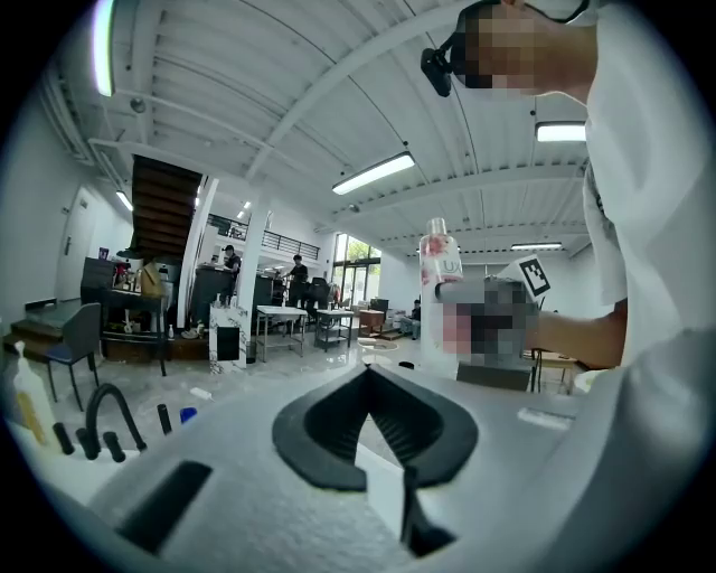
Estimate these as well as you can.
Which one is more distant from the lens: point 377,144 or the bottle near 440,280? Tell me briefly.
Measured from the camera, the farther of point 377,144 and the bottle near 440,280 is point 377,144.

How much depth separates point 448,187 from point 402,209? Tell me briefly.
The depth gap between point 448,187 and the farther point 402,209 is 1.08 m.

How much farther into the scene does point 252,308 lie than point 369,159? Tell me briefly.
From the viewpoint, point 252,308 is farther than point 369,159 by approximately 0.58 m.

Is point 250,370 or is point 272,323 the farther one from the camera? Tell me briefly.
When point 250,370 and point 272,323 are compared by camera distance, the farther is point 272,323.

